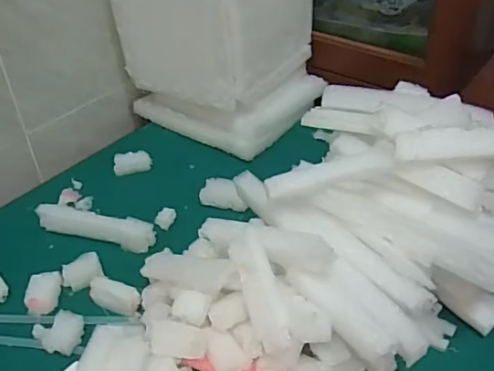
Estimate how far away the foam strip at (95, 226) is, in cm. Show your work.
Edges: (35, 211), (155, 240)
Real span ≈ 15.0 cm
Apparent span = √((155 - 35)² + (240 - 211)²) = 123 px
Focal length ≈ 520 px
Depth = focal length × real span / apparent span = 520 × 15.0 / 123 = 63.4 cm
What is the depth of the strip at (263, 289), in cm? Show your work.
Edges: (243, 225), (285, 349)
Real span ≈ 11.4 cm
Apparent span = √((285 - 243)² + (349 - 225)²) = 131 px
Depth = focal length × real span / apparent span = 520 × 11.4 / 131 = 45.3 cm
